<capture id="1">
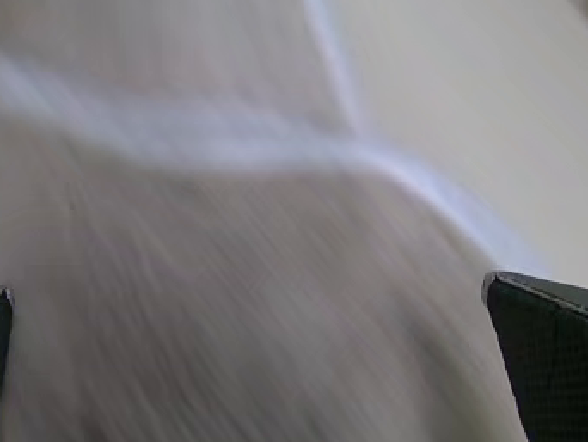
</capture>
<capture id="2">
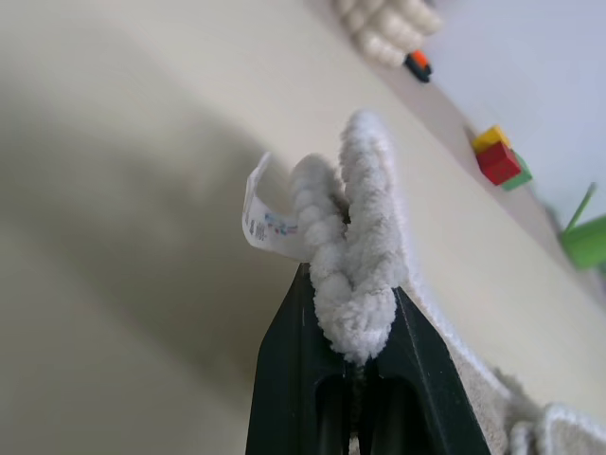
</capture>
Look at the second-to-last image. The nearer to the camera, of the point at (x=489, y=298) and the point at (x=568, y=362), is the point at (x=568, y=362).
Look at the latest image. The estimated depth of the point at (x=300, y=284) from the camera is 0.07 m.
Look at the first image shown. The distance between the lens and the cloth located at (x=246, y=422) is 0.10 m.
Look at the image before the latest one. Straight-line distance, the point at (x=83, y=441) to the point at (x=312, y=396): 0.04 m.
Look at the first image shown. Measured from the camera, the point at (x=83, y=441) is 0.09 m away.
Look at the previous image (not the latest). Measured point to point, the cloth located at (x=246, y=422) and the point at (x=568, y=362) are 0.04 m apart.
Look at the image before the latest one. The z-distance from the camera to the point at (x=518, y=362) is 0.10 m.
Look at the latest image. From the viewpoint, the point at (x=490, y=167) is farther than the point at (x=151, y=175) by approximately 0.37 m.
